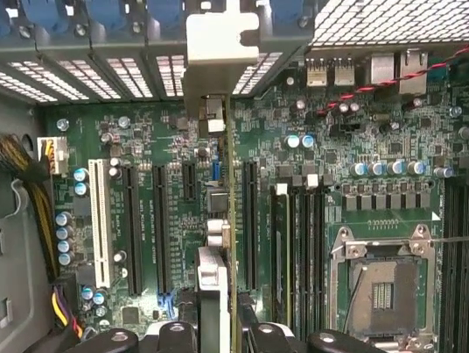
Wider than 40 mm? I mean the bare CPU socket at x=382, y=288. Reply YES or NO.
YES
At what distance from the camera does the bare CPU socket at x=382, y=288 appear (millimetres)? A rough figure will do.
approx. 246 mm
Need the closer of the gpu at x=214, y=277 and the blue latches at x=90, y=8 to the camera.
the blue latches
From the blue latches at x=90, y=8, how far is the green motherboard at x=178, y=183 (millimetres)? A rough figure will do.
approx. 140 mm
